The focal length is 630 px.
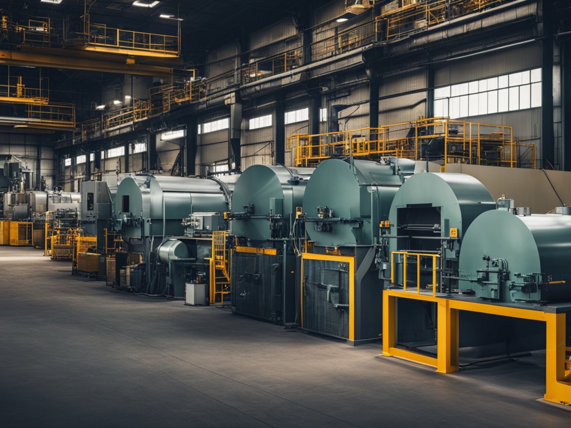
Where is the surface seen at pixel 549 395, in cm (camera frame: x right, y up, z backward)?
(341, -235, -813)

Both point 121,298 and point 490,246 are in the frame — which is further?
point 121,298

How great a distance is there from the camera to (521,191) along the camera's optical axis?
18.1 meters

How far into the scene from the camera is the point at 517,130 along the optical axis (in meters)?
23.3

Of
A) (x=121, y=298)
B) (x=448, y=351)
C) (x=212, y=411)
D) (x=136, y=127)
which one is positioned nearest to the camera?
(x=212, y=411)

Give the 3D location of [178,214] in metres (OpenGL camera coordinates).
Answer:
(-3.36, -0.01, -19.54)

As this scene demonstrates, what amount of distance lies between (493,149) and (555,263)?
48.6ft

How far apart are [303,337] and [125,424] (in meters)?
5.79

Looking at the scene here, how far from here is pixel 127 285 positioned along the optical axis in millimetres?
19705

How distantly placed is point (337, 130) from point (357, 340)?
17.7 metres

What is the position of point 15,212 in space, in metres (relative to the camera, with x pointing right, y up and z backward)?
(-18.57, 0.13, -42.83)

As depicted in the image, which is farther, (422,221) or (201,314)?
(201,314)

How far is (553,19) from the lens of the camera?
2121cm

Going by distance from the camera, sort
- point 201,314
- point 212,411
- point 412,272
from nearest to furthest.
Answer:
point 212,411
point 412,272
point 201,314

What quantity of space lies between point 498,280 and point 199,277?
9.91m

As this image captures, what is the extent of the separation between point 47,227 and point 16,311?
750 inches

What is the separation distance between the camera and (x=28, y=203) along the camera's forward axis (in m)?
43.2

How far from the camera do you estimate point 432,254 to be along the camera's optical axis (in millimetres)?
10218

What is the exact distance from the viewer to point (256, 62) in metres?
34.1

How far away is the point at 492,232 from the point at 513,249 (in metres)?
0.41

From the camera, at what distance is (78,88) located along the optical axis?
58.0 metres

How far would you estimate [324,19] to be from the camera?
31.7m
